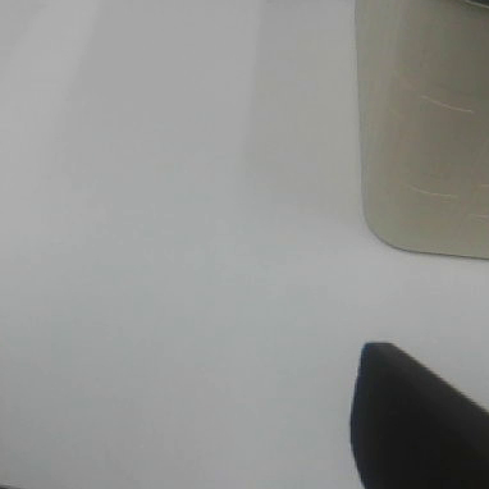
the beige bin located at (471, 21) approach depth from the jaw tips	19.0 centimeters
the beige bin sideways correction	13.3 centimeters right
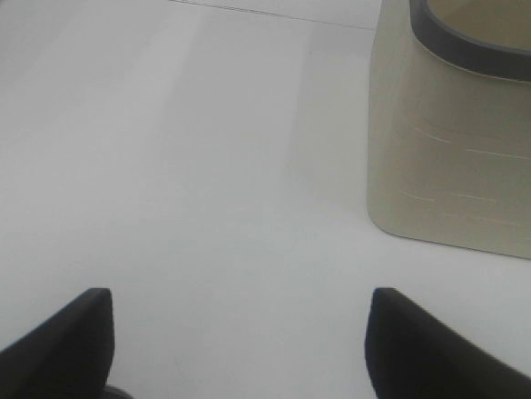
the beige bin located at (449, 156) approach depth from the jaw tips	22.0 centimeters
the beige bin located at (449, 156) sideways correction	15.7 centimeters right
